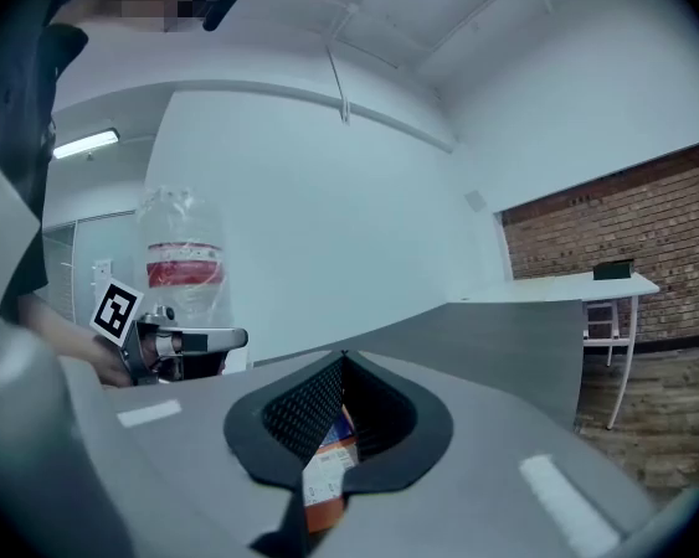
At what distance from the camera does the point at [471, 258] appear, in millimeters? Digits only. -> 1314
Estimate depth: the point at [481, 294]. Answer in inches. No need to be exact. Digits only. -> 43
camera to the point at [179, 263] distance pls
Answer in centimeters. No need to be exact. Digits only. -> 32
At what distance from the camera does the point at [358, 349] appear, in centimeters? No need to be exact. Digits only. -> 68
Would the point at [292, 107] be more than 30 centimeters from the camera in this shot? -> yes
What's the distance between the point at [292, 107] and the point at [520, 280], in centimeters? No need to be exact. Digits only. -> 194
